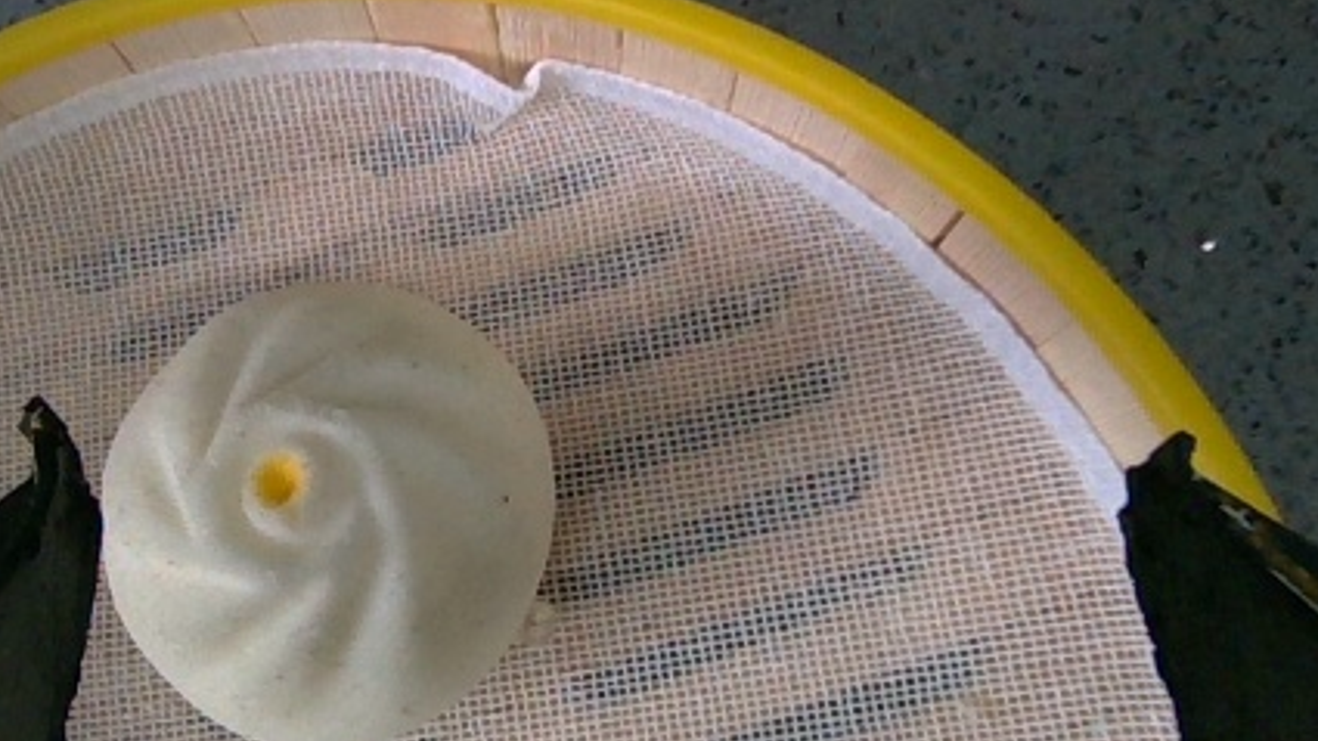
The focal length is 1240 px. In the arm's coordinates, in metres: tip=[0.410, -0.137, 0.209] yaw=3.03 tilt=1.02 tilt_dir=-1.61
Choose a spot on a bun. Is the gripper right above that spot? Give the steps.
Bun: at (324, 522)
Going straight down, the gripper lands at: (606, 656)
Gap right in the image ≈ -0.031 m
Gap up in the image ≈ 0.009 m
Image right, in the arm's axes = (cos(yaw), sin(yaw)) = (cos(3.03), sin(3.03)) = (-0.994, 0.111)
Image up, in the arm's axes = (-sin(yaw), cos(yaw)) = (-0.111, -0.994)
Move = gap right · image right + gap up · image up = -0.031 · (-0.994, 0.111) + 0.009 · (-0.111, -0.994) = (0.030, -0.012) m
Goal = tip + move = (0.410, -0.137) + (0.030, -0.012) = (0.440, -0.149) m
Distance to move = √(0.030² + (-0.012)²) = 0.032 m
Lined up (within 0.02 m)? 0.032 ≥ 0.02, so no
